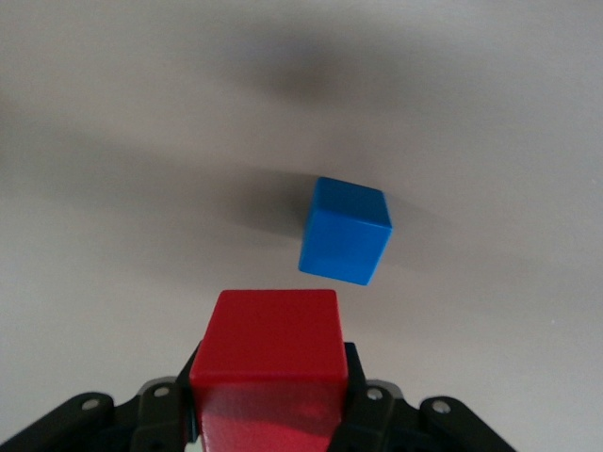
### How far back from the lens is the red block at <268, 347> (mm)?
131 mm

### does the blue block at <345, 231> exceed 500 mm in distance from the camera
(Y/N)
N

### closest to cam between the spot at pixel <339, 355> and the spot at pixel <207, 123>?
the spot at pixel <339, 355>

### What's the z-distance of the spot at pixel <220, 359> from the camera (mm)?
126 mm

